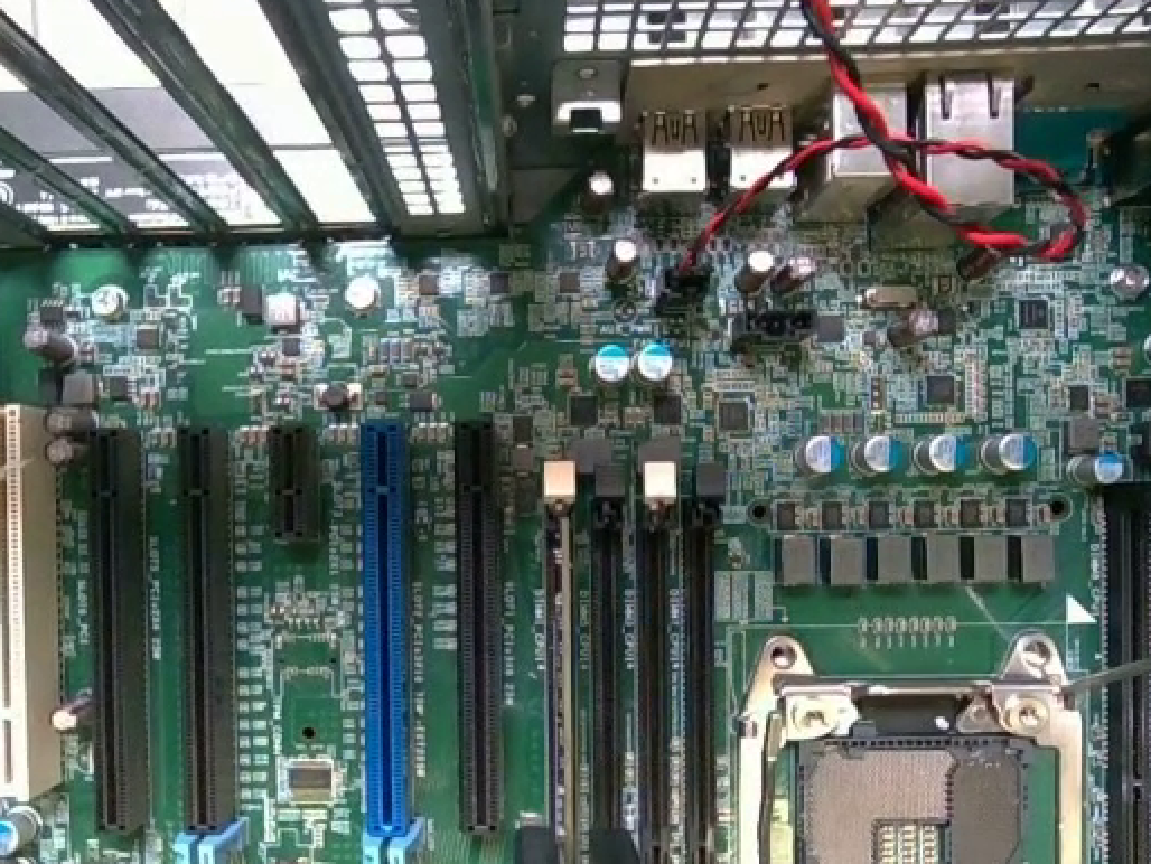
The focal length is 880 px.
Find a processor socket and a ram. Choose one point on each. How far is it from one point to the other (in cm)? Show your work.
Processor socket: at (912, 840), depth ≈ 19.5 cm
Ram: at (569, 697), depth ≈ 19.4 cm
Offset across the image ≈ 8.3 cm
Depth offset = 19.5 − 19.4 = 0.1 cm
Total distance = √(offset across the image² + depth offset²) = √(8.3² + 0.1²) = 8.3 cm
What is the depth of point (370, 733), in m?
0.194
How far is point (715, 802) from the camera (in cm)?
19.7
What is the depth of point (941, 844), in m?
0.195
